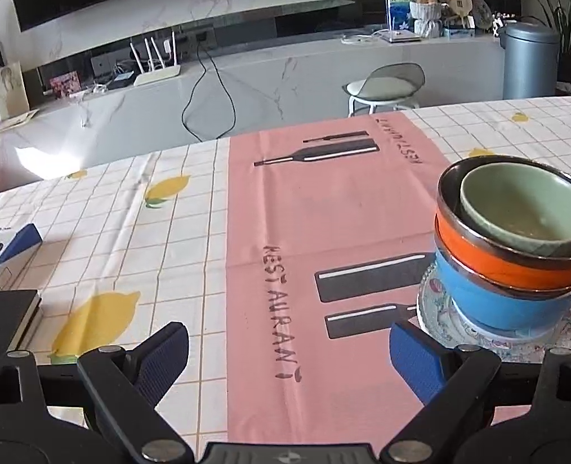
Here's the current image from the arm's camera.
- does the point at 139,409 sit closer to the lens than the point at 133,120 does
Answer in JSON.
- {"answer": true}
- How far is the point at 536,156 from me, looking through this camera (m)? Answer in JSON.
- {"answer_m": 0.49}
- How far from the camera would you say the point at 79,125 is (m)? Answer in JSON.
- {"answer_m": 1.56}
